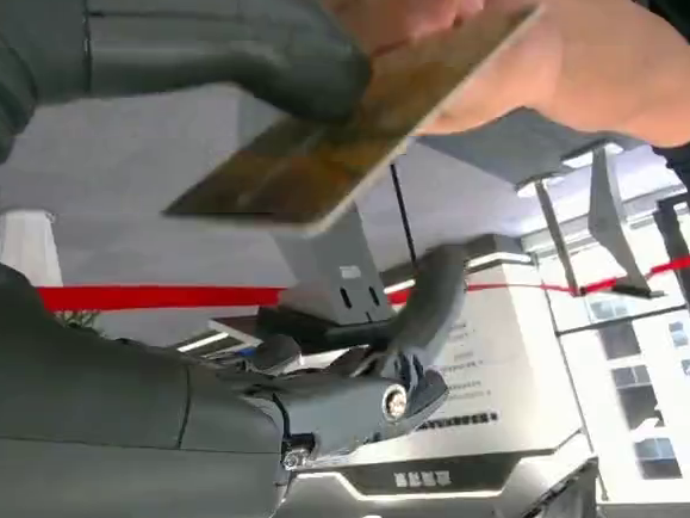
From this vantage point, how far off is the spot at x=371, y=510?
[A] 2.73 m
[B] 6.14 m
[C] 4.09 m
B

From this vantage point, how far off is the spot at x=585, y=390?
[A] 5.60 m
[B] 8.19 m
A

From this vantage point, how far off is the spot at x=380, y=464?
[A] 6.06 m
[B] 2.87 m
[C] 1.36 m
A

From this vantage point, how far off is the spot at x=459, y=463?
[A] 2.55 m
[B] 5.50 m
B

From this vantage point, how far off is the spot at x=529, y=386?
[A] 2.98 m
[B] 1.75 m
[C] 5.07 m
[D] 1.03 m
C

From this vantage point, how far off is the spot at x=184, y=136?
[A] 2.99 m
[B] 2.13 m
B

